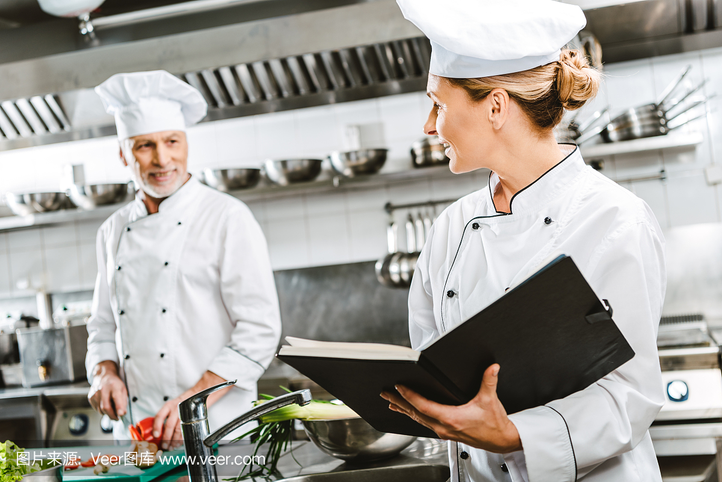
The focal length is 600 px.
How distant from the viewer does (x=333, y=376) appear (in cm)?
86

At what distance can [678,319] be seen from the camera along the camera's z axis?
115 inches

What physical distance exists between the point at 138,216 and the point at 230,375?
71 cm

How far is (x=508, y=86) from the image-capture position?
39.4 inches

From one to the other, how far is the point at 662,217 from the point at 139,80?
2.50 m

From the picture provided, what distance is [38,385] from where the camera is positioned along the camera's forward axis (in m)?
3.16

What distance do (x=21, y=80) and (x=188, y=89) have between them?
1186 mm

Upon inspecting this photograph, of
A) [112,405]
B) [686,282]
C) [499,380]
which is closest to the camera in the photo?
[499,380]

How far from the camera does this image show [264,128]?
348 cm

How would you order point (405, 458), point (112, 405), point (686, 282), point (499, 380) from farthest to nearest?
point (686, 282)
point (112, 405)
point (405, 458)
point (499, 380)

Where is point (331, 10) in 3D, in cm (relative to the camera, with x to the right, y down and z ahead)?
(-12, -93, 242)

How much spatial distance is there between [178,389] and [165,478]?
626 mm

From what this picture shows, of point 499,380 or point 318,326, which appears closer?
point 499,380

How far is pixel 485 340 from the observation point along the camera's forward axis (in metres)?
0.75

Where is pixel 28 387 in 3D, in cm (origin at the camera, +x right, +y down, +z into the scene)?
(-176, 78, 318)

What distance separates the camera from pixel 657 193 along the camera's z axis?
9.89 feet

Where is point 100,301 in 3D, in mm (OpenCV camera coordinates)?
(-901, 210, 2074)

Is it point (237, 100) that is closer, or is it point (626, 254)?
point (626, 254)

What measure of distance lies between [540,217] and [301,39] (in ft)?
5.66

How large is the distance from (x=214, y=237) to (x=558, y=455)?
1.33 meters

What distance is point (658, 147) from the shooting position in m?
2.70

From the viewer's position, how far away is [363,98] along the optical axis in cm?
303
